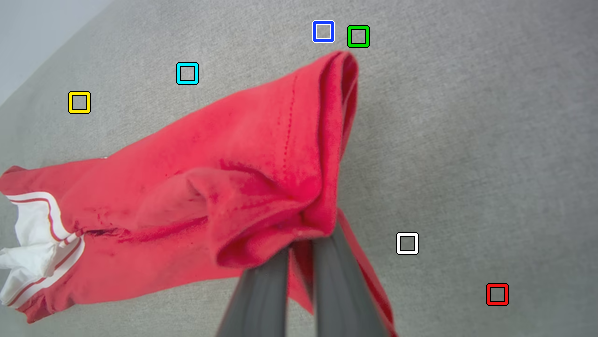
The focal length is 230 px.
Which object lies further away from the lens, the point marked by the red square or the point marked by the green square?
The point marked by the green square.
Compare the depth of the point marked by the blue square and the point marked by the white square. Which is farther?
The point marked by the blue square.
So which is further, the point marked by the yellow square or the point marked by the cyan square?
The point marked by the yellow square.
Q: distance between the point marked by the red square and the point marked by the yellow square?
0.462 metres.
